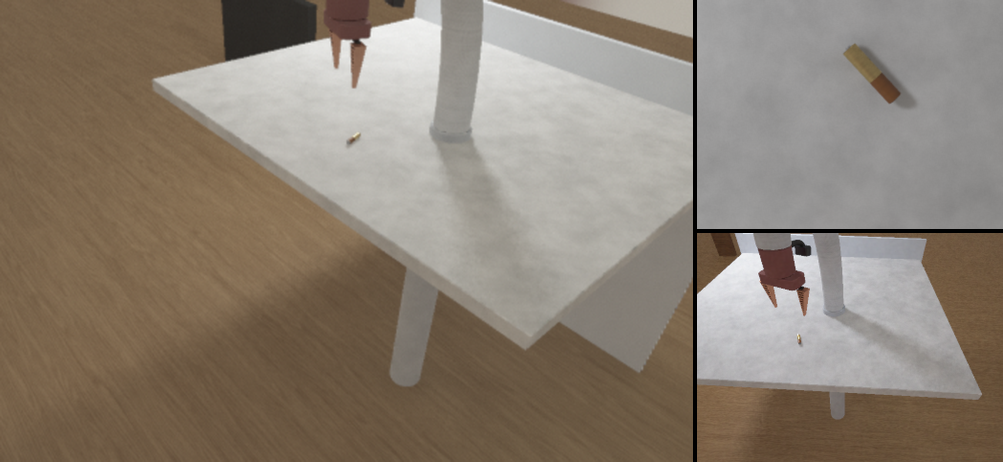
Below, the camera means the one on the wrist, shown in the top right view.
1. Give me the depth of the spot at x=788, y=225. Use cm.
About 31.2 centimetres
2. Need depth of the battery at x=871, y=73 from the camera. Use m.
About 0.266 metres
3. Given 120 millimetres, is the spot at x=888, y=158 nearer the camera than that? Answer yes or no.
No
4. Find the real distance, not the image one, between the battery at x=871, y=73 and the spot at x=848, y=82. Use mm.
About 21 millimetres
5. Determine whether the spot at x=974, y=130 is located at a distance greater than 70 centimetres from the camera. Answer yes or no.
No
